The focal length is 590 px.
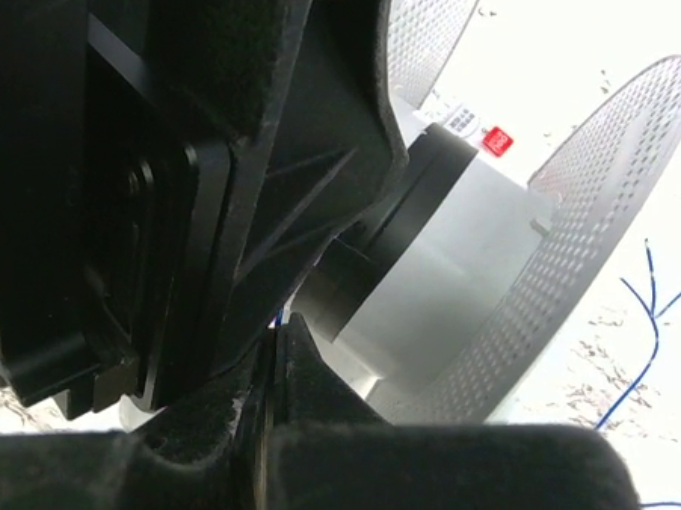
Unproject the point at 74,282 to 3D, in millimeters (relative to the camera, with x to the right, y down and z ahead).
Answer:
(-31, 3, 68)

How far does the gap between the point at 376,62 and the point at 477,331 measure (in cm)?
9.4

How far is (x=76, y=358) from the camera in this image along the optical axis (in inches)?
2.83

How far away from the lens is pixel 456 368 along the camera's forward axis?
15.8 cm

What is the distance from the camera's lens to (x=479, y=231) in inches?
6.68

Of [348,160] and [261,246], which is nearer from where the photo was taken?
[261,246]

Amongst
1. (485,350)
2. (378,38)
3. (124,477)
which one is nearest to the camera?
(124,477)

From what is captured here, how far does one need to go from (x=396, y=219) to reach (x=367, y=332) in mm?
34

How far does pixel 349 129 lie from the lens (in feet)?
0.350

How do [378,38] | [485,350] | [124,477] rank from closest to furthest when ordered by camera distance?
[124,477] → [378,38] → [485,350]

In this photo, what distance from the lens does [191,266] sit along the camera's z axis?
0.226 ft

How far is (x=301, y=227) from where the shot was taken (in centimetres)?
11.5

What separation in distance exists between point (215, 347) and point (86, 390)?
2.2 cm

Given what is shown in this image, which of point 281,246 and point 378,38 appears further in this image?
point 281,246

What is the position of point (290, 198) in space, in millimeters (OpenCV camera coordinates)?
(-8, -9, 98)

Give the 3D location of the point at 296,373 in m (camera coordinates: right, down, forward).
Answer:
(-0.007, 0.020, 0.100)

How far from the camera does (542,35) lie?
32.4 cm

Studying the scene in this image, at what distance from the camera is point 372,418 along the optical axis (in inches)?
3.21

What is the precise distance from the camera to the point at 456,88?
317 mm

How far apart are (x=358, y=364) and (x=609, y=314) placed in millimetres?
180

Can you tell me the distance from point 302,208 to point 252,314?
0.022 meters

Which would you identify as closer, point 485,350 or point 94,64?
point 94,64

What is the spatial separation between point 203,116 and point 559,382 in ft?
0.924
